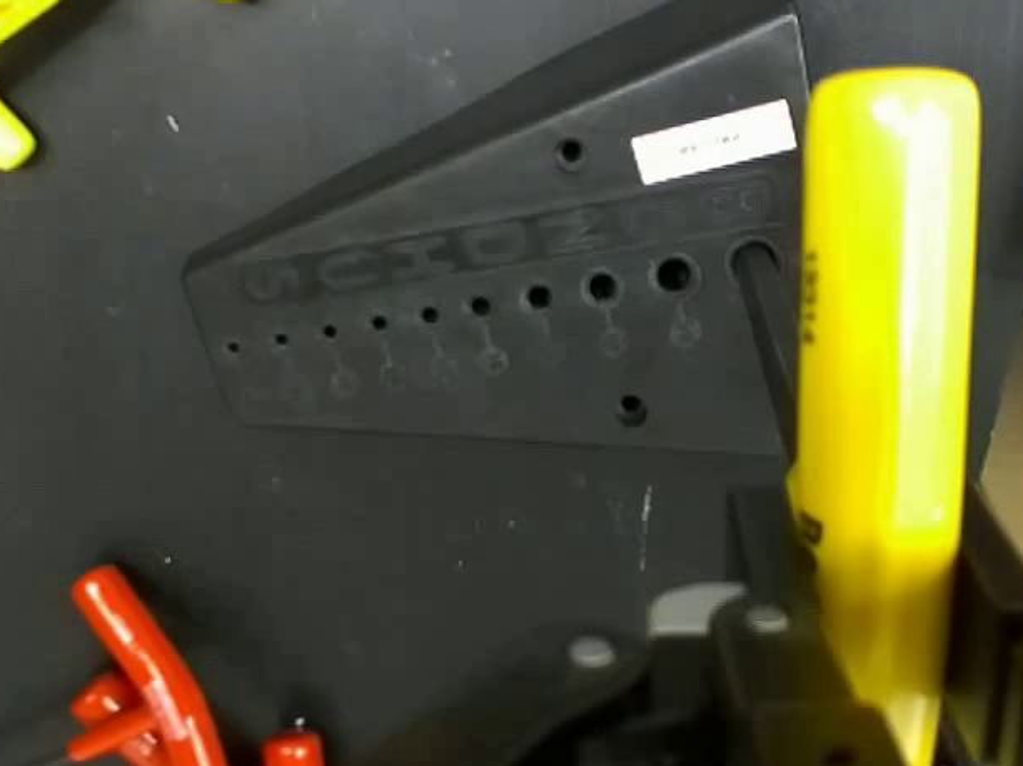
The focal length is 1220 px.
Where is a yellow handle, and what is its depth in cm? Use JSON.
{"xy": [897, 115], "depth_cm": 13.5}
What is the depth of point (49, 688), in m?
0.441
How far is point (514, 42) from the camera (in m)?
0.360
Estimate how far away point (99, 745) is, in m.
0.415
